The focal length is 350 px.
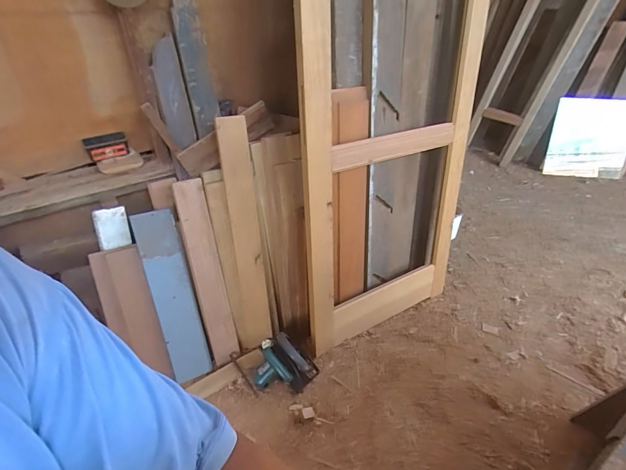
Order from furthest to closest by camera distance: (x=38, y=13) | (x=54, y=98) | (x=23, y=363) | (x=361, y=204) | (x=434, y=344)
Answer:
(x=434, y=344), (x=361, y=204), (x=54, y=98), (x=38, y=13), (x=23, y=363)

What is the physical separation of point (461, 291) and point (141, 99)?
1.731m

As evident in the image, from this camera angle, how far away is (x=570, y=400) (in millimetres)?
1414

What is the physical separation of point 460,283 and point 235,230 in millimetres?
1308

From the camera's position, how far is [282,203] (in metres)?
1.423

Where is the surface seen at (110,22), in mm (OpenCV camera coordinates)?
(-561, -590, 977)

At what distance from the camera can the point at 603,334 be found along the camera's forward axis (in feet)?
5.616

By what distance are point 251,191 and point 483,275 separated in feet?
4.804

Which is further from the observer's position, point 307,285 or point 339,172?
point 307,285

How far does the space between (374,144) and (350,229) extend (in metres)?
0.359

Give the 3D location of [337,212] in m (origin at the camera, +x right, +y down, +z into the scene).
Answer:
(0.095, -0.085, 1.360)

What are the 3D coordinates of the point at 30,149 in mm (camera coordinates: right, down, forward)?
(-892, -271, 1114)

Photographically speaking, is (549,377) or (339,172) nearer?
(339,172)

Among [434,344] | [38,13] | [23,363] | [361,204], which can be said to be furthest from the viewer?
[434,344]

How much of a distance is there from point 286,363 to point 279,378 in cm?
6.5

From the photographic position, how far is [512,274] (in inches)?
81.04

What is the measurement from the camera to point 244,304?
4.859ft

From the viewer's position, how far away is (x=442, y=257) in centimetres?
185.3

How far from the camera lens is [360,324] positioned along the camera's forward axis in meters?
1.610

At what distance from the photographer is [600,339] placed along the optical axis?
66.25 inches

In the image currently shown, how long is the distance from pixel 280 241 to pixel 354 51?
2.511 feet

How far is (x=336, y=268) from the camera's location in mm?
1458

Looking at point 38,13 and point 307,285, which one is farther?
point 307,285
